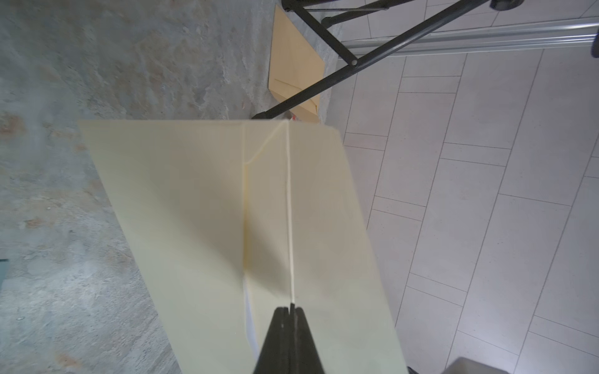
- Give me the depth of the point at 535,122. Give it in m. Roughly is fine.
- 0.45 m.
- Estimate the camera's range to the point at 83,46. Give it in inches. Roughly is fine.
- 6 in.
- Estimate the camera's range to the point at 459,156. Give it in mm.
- 515 mm.
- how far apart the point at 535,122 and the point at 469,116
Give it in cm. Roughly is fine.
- 12 cm.
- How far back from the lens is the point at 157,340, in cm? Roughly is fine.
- 26 cm.
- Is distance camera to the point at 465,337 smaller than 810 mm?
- Yes.
